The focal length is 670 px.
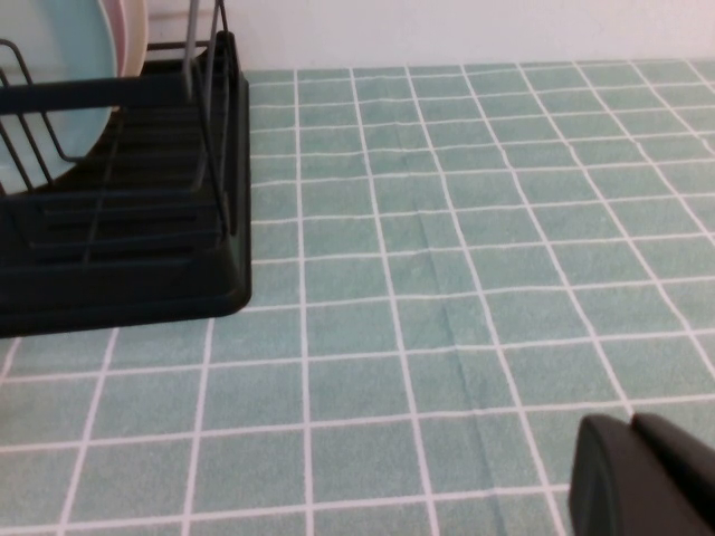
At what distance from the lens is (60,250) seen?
0.368 metres

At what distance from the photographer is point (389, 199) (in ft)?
1.500

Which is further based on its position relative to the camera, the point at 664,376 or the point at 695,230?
the point at 695,230

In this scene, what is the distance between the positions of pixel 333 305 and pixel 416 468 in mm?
109

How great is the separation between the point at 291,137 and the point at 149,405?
0.255 metres

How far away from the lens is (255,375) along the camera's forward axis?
1.135 feet

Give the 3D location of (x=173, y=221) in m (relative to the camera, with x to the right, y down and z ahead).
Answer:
(-0.105, -0.032, 0.405)

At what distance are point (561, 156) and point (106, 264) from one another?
12.83 inches

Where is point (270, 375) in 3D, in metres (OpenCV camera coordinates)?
(-0.040, 0.052, 0.346)

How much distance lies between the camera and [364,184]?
0.470 metres

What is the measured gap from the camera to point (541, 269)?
15.93 inches

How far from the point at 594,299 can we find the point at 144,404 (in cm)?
25.1

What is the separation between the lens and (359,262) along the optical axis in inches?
16.08

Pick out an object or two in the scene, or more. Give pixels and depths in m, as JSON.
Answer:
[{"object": "rack", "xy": [134, 257], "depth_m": 0.373}]

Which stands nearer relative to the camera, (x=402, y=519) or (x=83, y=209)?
(x=402, y=519)

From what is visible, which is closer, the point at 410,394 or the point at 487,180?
the point at 410,394

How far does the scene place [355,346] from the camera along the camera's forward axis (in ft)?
1.181

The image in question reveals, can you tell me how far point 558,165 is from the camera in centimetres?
48.7
